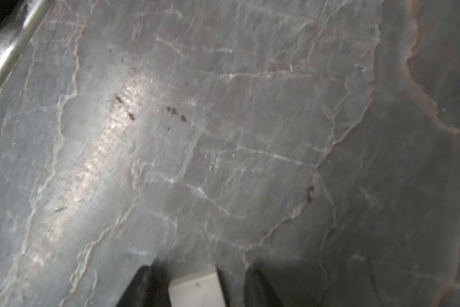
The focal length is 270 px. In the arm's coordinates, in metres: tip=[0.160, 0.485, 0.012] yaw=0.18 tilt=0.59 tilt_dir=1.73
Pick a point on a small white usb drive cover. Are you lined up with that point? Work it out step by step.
Small white usb drive cover: pixel (197, 301)
Going straight down, the gripper lands at: (203, 280)
Gap right in the picture ≈ -0.002 m
Gap up in the picture ≈ -0.007 m
Picture right, in the arm's axes = (cos(yaw), sin(yaw)) = (cos(0.18), sin(0.18)) = (0.984, 0.179)
Picture up, in the arm's axes = (-sin(yaw), cos(yaw)) = (-0.179, 0.984)
Move = gap right × picture right + gap up × picture up = -0.002 × (0.984, 0.179) + (-0.007) × (-0.179, 0.984) = (-0.001, -0.007) m
Target = tip + move = (0.160, 0.485) + (-0.001, -0.007) = (0.159, 0.478) m
Distance to move = √((-0.001)² + (-0.007)²) = 0.007 m
Lined up (within 0.02 m)? 0.007 < 0.02, so yes
